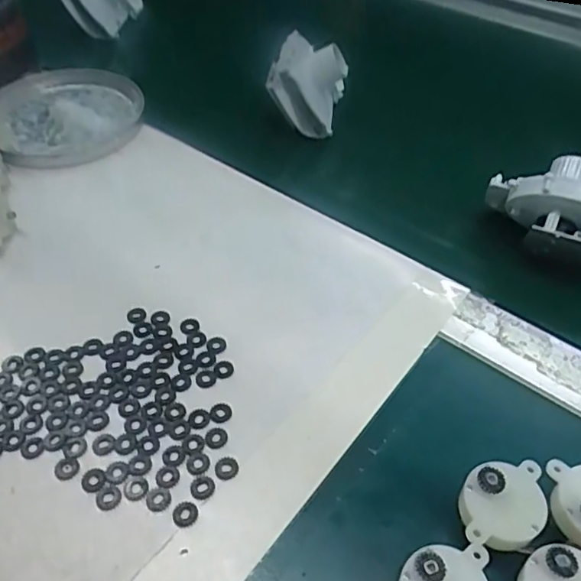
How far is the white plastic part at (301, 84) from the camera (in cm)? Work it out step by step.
Endpoints: (332, 43), (308, 137)
Real span: about 8.1 cm
Span in pixels = sqrt((332 - 308)^2 + (137 - 43)^2) = 97 px
Focal length: about 550 px
Distance = focal length * real span / span in pixels = 550 * 8.1 / 97 = 45.9 cm
